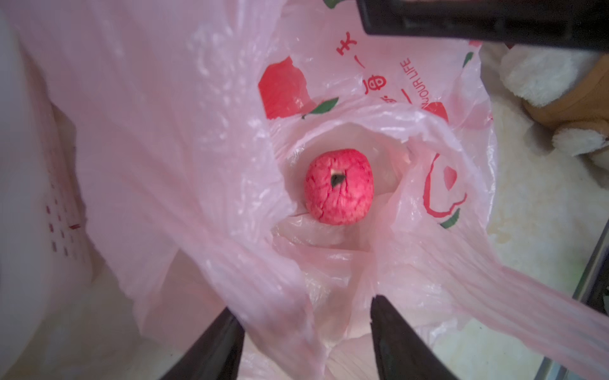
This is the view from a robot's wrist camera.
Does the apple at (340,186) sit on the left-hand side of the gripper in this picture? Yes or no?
no
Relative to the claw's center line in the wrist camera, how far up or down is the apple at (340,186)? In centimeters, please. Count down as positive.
-1.3
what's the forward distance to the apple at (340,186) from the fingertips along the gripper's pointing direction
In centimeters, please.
8.8
